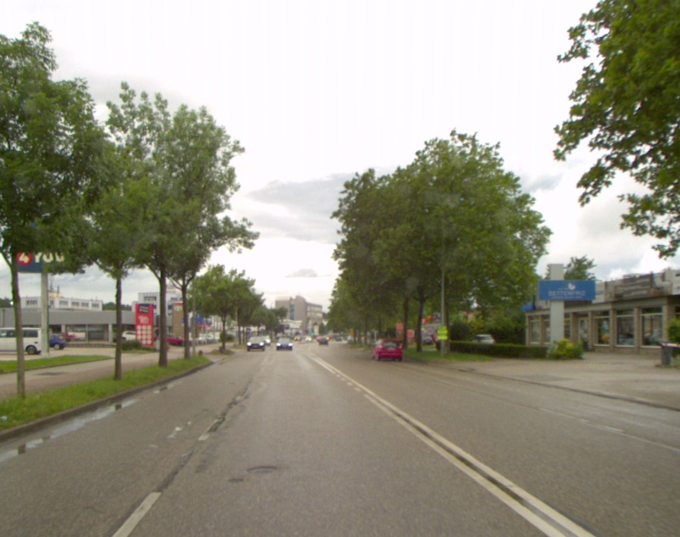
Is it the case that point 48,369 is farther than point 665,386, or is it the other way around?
point 48,369

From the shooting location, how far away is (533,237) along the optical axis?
39.8 meters

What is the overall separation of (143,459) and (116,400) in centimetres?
746

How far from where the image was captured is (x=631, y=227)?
52.7ft

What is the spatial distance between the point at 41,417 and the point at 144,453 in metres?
3.94

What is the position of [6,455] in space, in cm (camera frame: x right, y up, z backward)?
(-510, -282, -804)

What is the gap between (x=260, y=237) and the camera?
3334 cm

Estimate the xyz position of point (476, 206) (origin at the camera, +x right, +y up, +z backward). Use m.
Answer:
(8.31, 3.68, -37.75)

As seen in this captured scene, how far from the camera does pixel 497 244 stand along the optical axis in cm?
3624

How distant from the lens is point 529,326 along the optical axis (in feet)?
190

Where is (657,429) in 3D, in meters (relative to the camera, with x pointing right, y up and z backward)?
(5.74, -2.98, -10.80)

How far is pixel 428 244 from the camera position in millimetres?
38308

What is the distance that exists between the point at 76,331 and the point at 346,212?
1500 inches

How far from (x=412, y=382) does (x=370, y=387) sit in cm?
297

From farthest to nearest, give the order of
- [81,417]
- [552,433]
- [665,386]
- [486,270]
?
[486,270] → [665,386] → [81,417] → [552,433]

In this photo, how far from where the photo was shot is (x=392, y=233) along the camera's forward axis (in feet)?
122

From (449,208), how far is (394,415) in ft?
84.7

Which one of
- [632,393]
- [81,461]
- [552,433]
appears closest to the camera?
[81,461]

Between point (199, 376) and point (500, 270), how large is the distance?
20.5 meters

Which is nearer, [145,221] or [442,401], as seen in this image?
[442,401]

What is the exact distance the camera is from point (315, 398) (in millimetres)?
14686

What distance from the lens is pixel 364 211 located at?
41.0m
